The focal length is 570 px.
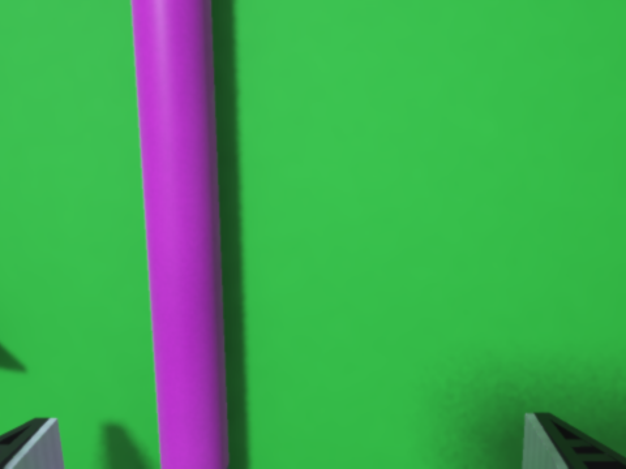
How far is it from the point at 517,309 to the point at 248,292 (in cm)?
5.4

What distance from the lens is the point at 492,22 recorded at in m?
0.10

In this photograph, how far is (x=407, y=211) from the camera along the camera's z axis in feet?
0.36

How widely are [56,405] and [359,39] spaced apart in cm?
9.5

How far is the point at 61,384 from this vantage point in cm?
11.8

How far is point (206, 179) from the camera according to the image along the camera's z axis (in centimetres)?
10.0

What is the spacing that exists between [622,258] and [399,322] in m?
0.05

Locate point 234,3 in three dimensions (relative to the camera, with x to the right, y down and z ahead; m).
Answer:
(-0.014, -0.042, 0.104)

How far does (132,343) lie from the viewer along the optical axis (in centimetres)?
11.6

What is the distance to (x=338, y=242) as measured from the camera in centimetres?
11.2

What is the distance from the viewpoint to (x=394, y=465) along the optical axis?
4.77 inches

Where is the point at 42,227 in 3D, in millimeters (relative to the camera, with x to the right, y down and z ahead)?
(-52, -1, 112)

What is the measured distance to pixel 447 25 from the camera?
0.10 meters

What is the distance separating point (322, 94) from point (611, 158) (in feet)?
0.18
